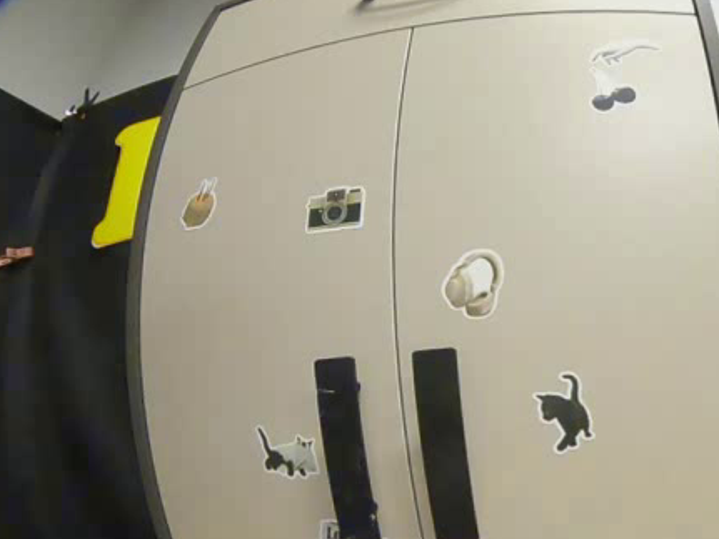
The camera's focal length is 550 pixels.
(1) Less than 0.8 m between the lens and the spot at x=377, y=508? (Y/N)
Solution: Y
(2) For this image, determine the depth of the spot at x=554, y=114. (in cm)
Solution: 38.1 cm
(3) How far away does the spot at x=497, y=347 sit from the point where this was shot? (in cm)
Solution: 35.6 cm
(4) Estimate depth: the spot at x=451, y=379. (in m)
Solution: 0.335 m
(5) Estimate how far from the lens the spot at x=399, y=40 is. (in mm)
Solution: 446 mm
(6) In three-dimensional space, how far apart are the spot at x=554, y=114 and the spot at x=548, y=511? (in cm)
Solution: 33.8 cm
